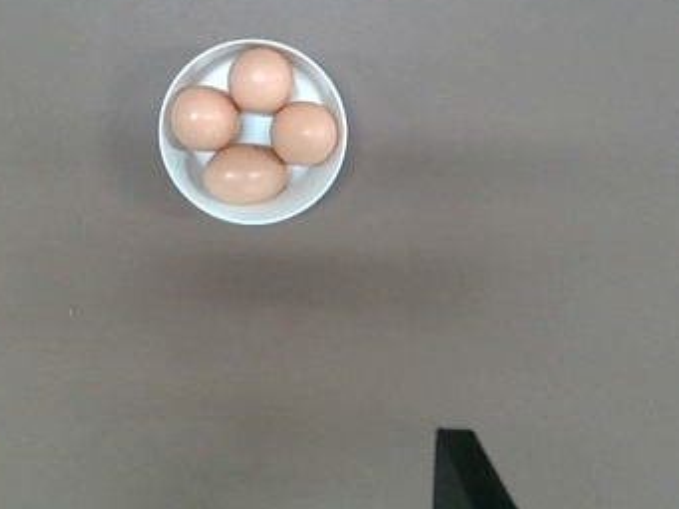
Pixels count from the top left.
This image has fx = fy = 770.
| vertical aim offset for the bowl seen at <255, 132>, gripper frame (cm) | up 3.9 |
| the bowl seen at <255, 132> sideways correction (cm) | right 0.7 |
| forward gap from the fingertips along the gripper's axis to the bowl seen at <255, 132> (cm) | 36.8 |
